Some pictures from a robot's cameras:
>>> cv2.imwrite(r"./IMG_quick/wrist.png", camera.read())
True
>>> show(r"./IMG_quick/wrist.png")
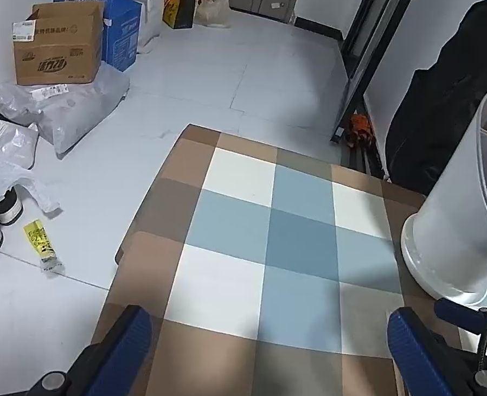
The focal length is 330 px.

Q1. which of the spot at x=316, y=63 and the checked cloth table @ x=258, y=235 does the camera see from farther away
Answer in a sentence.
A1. Of the spot at x=316, y=63 and the checked cloth table @ x=258, y=235, the one farther from the camera is the spot at x=316, y=63.

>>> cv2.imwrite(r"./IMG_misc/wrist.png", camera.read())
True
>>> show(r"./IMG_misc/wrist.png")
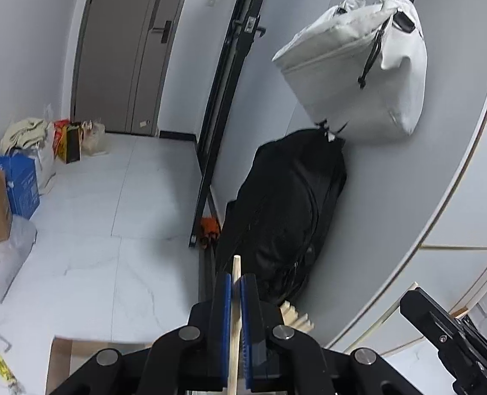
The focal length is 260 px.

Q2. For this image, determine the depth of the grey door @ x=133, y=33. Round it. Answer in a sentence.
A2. In this image, the depth of the grey door @ x=133, y=33 is roughly 1.77 meters.

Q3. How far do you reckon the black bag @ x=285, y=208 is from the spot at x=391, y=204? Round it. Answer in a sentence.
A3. distance from the black bag @ x=285, y=208 to the spot at x=391, y=204 is roughly 0.19 meters

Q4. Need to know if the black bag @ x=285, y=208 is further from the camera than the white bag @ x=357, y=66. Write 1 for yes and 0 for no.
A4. 1

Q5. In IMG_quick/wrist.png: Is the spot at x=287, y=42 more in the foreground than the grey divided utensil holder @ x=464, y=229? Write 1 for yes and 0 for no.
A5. 0

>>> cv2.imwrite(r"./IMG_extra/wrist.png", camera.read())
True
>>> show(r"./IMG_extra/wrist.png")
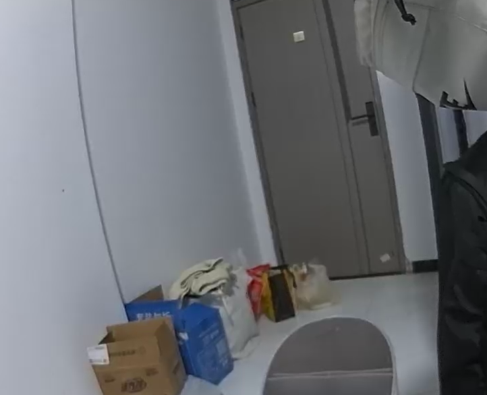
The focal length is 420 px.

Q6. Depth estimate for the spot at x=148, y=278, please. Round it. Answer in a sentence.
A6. Relative to the camera, the spot at x=148, y=278 sits at a depth of 1.67 meters.

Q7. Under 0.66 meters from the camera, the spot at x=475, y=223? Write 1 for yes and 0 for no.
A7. 1

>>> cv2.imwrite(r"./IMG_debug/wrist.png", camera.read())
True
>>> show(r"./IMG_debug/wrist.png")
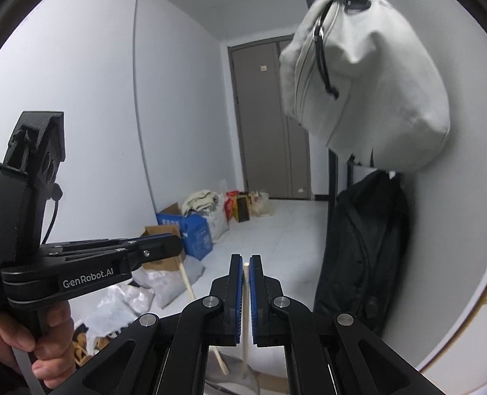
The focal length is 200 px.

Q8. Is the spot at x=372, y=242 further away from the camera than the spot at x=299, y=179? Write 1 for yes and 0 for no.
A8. 0

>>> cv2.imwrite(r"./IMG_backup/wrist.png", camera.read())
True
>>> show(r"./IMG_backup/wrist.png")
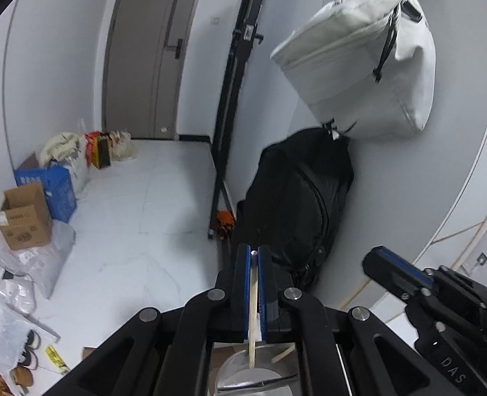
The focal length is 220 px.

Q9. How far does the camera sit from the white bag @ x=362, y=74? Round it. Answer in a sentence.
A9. The estimated depth of the white bag @ x=362, y=74 from the camera is 0.19 meters.

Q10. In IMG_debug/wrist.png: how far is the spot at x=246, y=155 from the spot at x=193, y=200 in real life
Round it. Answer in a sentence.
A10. The 3D distance between the spot at x=193, y=200 and the spot at x=246, y=155 comes to 1.25 meters.

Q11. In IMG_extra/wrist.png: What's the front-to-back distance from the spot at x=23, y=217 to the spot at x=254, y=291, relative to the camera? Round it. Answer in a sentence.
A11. Behind the spot at x=23, y=217, at a greater camera distance, sits the spot at x=254, y=291, by 0.88 meters.

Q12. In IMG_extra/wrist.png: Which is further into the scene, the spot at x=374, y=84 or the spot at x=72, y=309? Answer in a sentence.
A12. Of the spot at x=374, y=84 and the spot at x=72, y=309, the one with the larger depth is the spot at x=374, y=84.

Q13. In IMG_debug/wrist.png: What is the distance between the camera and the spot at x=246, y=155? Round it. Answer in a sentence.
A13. The distance between the camera and the spot at x=246, y=155 comes out to 2.52 meters.

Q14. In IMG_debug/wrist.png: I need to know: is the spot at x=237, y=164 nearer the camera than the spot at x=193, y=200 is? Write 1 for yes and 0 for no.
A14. 0

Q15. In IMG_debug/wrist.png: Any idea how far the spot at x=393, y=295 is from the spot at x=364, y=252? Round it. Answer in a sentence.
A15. A straight line from the spot at x=393, y=295 to the spot at x=364, y=252 would be 0.14 meters long.

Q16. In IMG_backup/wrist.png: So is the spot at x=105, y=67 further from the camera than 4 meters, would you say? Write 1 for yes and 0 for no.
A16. 0

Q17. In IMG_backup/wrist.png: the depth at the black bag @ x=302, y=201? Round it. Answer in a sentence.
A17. The distance from the camera to the black bag @ x=302, y=201 is 0.35 meters.

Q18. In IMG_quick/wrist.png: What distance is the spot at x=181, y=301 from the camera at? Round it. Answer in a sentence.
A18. The distance between the camera and the spot at x=181, y=301 comes out to 0.21 meters.

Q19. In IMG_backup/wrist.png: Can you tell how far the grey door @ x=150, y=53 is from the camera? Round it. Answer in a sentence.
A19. Relative to the camera, the grey door @ x=150, y=53 sits at a depth of 1.64 meters.

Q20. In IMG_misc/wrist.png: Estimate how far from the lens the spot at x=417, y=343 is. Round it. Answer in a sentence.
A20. The range from the camera to the spot at x=417, y=343 is 1.00 meters.

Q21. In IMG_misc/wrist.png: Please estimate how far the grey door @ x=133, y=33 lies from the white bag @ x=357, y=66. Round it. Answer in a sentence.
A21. The distance separating the grey door @ x=133, y=33 and the white bag @ x=357, y=66 is roughly 2.21 meters.

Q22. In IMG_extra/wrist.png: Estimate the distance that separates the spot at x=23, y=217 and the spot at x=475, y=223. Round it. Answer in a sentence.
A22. distance from the spot at x=23, y=217 to the spot at x=475, y=223 is roughly 1.20 meters

